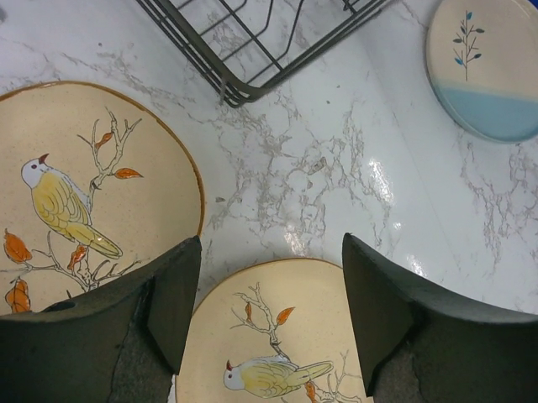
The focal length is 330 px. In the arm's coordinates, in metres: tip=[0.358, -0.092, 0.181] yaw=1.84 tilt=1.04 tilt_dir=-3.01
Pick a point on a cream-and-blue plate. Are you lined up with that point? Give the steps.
Cream-and-blue plate: pixel (487, 75)
Spot straight below the gripper: (231, 248)
Error right in the image ≈ 0.311 m
Error up in the image ≈ 0.211 m
Image right, in the arm's axes = (cos(yaw), sin(yaw)) = (cos(1.84), sin(1.84)) = (-0.266, 0.964)
Image up, in the arm's axes = (-sin(yaw), cos(yaw)) = (-0.964, -0.266)
Move = error right × image right + error up × image up = 0.311 × (-0.266, 0.964) + 0.211 × (-0.964, -0.266) = (-0.286, 0.244) m
Goal = tip + move = (0.358, -0.092) + (-0.286, 0.244) = (0.072, 0.152) m
Length of the move = √((-0.286)² + 0.244²) = 0.376 m
Lined up (within 0.02 m)? 0.376 ≥ 0.02, so no
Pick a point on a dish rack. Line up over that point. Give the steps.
Dish rack: pixel (252, 59)
Spot straight below the gripper: (231, 248)
Error right in the image ≈ 0.017 m
Error up in the image ≈ 0.189 m
Image right, in the arm's axes = (cos(yaw), sin(yaw)) = (cos(1.84), sin(1.84)) = (-0.266, 0.964)
Image up, in the arm's axes = (-sin(yaw), cos(yaw)) = (-0.964, -0.266)
Move = error right × image right + error up × image up = 0.017 × (-0.266, 0.964) + 0.189 × (-0.964, -0.266) = (-0.187, -0.034) m
Goal = tip + move = (0.358, -0.092) + (-0.187, -0.034) = (0.171, -0.126) m
Length of the move = √((-0.187)² + (-0.034)²) = 0.190 m
Lined up already (within 0.02 m)? 0.190 ≥ 0.02, so no
